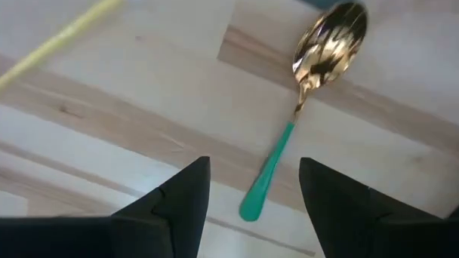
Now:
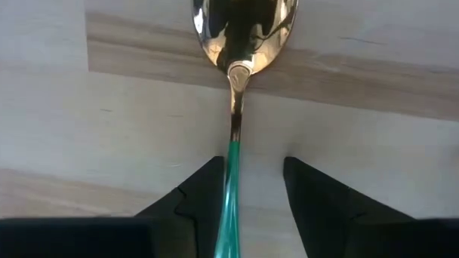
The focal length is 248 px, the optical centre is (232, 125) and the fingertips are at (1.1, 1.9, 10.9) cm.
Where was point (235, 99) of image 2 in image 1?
[301, 100]
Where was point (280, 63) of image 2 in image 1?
[332, 85]
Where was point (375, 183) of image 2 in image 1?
[360, 168]
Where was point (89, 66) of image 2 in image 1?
[217, 56]
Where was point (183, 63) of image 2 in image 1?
[275, 70]
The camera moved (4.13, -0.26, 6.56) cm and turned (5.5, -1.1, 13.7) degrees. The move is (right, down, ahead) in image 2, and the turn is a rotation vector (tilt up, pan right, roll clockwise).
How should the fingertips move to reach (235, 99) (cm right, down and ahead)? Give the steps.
Match in image 1: (301, 100)
Lens distortion: small
Corrected for the turn = (301, 100) rotated by (-5.5, 1.1, -13.7) degrees = (300, 107)
Disparity in x = 300 - 235 = 65 px
Pixels from centre = 300 - 232 = 68 px
Depth = (focal length * move right - pixels from centre * move ahead) / disparity = (248 * 4.13 - 68 * 6.56) / 65 = (1024.24 - 446.08) / 65 = 578.16 / 65 = 8.9 cm
Right of the camera = (x - centre x) * depth / focal length = (235 - 232) * 8.9 / 248 = 0.1 cm
Down from the camera = (y - centre y) * depth / focal length = (99 - 125) * 8.9 / 248 = -0.9 cm
Offset = (right, down, depth) - fingertips = (0.1, -0.9, 8.9) - (1.1, 1.9, 10.9) = (-1.0, -2.8, -2.0) cm
Is that point where the fingertips would close? no
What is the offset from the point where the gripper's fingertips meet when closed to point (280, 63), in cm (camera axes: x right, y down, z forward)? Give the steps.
Match in image 1: (332, 85)
Lens distortion: small
Corrected for the turn = (332, 85) rotated by (-5.5, 1.1, -13.7) degrees = (327, 86)
Disparity in x = 327 - 280 = 47 px
Pixels from centre = 327 - 232 = 95 px
Depth = (focal length * move right - pixels from centre * move ahead) / disparity = (248 * 4.13 - 95 * 6.56) / 47 = (1024.24 - 623.2) / 47 = 401.04 / 47 = 8.5 cm
Right of the camera = (x - centre x) * depth / focal length = (280 - 232) * 8.5 / 248 = 1.6 cm
Down from the camera = (y - centre y) * depth / focal length = (63 - 125) * 8.5 / 248 = -2.1 cm
Offset = (right, down, depth) - fingertips = (1.6, -2.1, 8.5) - (1.1, 1.9, 10.9) = (0.5, -4.0, -2.4) cm
Is that point where the fingertips would close? no
